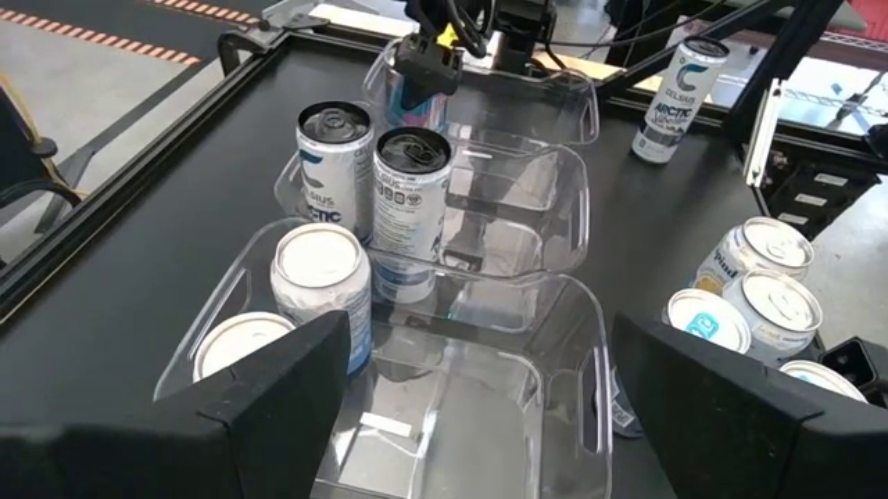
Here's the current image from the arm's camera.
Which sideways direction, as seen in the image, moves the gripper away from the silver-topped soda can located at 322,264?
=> right
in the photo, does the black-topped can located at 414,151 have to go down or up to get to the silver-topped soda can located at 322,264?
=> down
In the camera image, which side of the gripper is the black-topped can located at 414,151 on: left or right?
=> left
